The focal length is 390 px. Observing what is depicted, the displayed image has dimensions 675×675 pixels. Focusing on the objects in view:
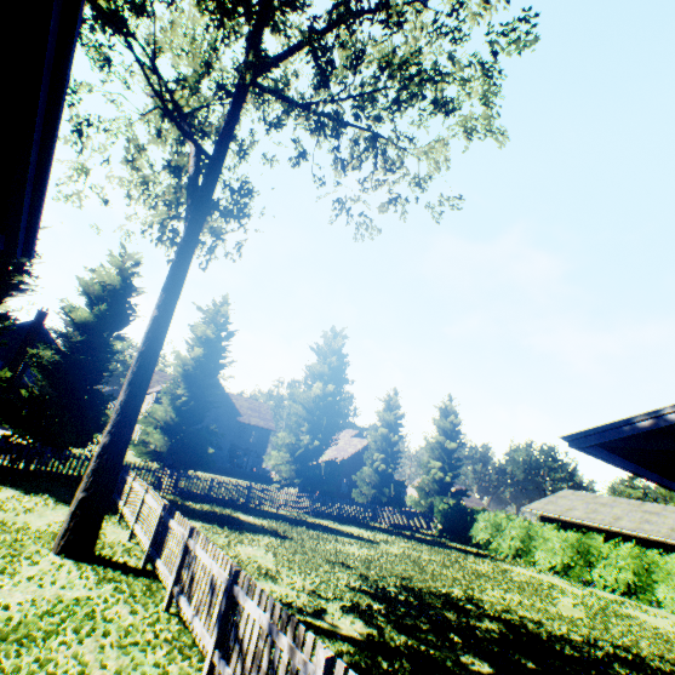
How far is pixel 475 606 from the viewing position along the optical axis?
1278 centimetres

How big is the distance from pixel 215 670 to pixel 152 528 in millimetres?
5194

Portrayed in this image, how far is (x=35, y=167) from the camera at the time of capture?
3.07 m

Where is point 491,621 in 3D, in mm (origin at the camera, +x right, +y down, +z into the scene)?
(4405, 8117, 11366)

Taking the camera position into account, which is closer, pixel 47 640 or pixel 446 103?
pixel 47 640

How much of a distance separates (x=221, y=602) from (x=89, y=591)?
11.0 ft

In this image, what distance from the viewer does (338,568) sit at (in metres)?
13.6

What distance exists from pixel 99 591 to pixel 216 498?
50.1 ft

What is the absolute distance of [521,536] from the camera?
26899 millimetres

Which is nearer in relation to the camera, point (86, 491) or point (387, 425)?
point (86, 491)

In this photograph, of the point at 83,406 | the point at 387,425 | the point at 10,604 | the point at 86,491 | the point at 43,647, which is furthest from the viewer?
the point at 387,425

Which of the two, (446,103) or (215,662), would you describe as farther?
(446,103)

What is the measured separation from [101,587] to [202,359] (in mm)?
17536

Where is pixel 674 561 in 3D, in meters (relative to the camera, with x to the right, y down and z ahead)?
(18.47, 12.28, 21.65)

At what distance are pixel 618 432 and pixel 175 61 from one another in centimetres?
1786

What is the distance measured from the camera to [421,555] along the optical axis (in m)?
20.1

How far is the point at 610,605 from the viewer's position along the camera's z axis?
18791mm

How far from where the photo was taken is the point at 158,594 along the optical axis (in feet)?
26.1

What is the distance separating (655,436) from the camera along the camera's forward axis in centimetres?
558

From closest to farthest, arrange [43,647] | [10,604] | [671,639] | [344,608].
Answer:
1. [43,647]
2. [10,604]
3. [344,608]
4. [671,639]

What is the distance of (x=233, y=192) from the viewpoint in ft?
44.4

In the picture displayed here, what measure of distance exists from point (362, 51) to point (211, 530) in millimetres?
16941

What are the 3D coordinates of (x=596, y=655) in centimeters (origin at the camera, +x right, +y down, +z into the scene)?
(685, 839, 1051)
